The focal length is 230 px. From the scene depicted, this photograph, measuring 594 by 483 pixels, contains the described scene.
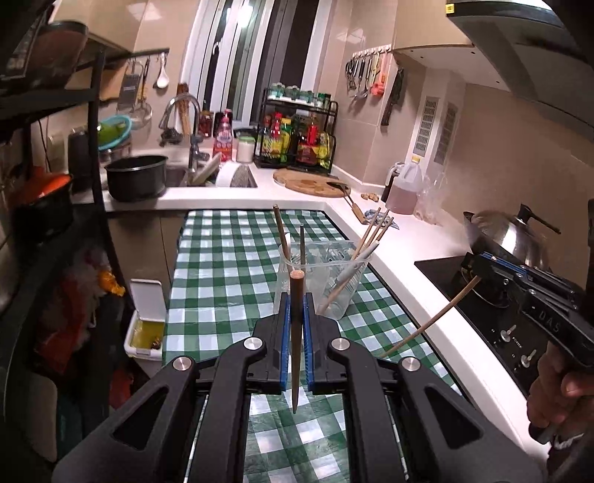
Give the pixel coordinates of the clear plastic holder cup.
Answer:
[334,282]

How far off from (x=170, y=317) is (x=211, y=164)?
2.277ft

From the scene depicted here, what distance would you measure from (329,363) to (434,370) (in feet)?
1.387

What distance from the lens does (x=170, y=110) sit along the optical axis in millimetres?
723

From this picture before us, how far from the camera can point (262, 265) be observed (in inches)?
20.96

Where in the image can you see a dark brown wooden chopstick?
(296, 334)

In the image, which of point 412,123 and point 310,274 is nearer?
point 310,274

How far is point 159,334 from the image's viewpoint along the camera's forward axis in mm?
783

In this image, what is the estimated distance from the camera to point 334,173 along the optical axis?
117.9 centimetres

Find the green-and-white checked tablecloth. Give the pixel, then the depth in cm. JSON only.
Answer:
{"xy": [223, 267], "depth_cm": 50.2}

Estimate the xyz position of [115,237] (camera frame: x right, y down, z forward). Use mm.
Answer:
(-662, -15, 638)

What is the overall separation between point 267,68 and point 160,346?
59.22 inches

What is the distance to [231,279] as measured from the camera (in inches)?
18.64

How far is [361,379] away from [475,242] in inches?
23.41

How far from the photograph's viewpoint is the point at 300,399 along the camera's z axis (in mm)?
276

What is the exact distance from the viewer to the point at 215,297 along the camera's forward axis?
0.420 metres

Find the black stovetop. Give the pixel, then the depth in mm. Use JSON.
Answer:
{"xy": [482, 297], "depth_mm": 452}

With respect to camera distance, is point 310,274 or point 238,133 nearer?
point 310,274

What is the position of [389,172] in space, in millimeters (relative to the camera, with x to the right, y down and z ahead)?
(400, -301, 904)

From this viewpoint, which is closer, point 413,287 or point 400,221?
point 413,287

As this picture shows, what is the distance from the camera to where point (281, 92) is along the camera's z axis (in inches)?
37.70
